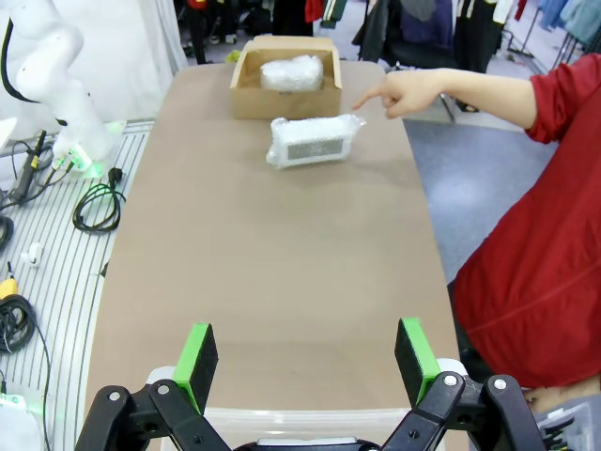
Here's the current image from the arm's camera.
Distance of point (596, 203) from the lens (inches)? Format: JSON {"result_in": 13.4}
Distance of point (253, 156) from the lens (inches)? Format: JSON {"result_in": 27.3}
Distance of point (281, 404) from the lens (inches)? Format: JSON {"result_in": 17.5}
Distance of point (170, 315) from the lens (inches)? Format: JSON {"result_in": 20.2}
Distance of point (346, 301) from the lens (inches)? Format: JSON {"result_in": 20.9}
